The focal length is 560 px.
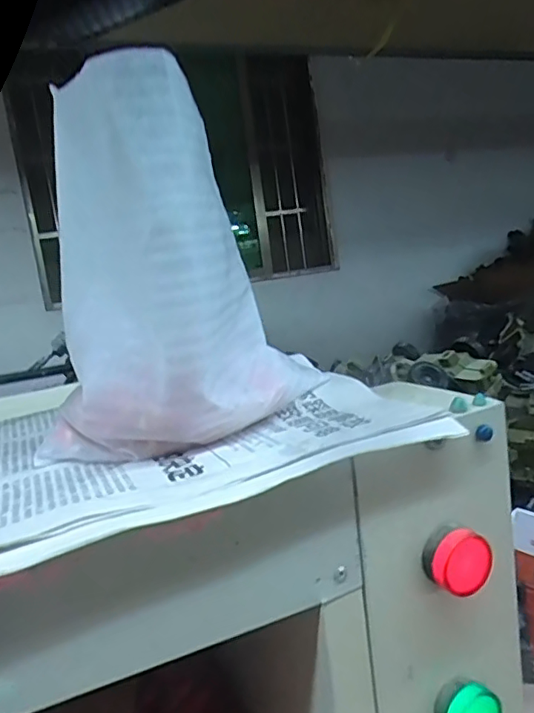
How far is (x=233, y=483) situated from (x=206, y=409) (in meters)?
0.04

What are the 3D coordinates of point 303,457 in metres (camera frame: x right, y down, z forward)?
(0.015, 0.040, 0.220)

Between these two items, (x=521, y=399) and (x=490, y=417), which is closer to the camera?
(x=490, y=417)

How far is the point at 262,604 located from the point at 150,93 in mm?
200

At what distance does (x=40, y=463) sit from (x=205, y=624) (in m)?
0.10

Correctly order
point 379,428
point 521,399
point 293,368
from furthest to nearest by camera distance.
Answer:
point 521,399 → point 293,368 → point 379,428

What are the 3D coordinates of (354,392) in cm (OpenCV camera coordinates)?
(4.8, 2.0, 30.4)

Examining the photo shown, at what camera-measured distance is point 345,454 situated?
0.22 meters

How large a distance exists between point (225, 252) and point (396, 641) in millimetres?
191

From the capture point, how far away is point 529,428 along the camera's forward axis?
639 millimetres

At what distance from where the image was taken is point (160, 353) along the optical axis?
0.23 metres

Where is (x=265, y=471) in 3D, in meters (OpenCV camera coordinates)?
(0.000, 0.044, 0.215)

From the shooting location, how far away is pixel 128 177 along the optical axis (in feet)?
0.69

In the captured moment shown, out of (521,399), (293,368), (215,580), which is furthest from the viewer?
(521,399)

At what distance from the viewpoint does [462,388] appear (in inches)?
25.79

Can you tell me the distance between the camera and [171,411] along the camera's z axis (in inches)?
9.28

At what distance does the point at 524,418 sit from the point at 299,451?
51.3 cm

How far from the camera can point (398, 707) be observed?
25.3cm

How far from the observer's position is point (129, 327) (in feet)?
0.77

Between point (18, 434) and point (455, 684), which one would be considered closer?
point (455, 684)

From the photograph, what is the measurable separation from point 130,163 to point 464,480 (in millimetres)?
197

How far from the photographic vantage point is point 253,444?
0.817 feet
